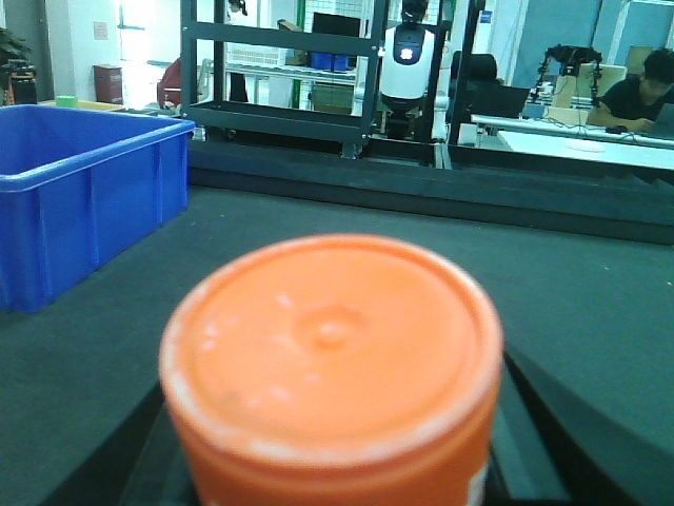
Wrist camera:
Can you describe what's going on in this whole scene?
A round orange object fills the foreground, in front of a wide dark surface with a blue bin on the left. Behind it are a dark metal frame, a white and black robot-like machine, and cluttered workbenches. A person with dark hair in a dark top sits at a desk on the right.

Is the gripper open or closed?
Can't tell; its jaws aren't clearly visible

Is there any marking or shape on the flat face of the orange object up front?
Yes, there is a small round bump with a ring around it in the middle of the face.

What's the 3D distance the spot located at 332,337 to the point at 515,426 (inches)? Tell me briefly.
1.5 inches or so.

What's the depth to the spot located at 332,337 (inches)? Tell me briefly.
3.3 inches.

